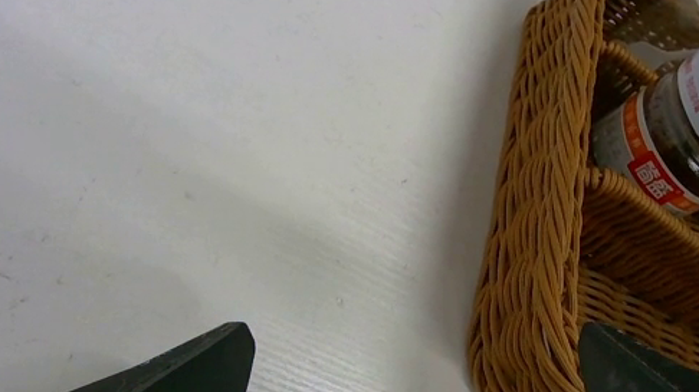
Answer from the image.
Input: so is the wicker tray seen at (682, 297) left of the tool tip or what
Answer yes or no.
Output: no
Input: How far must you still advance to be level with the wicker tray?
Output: about 9 cm
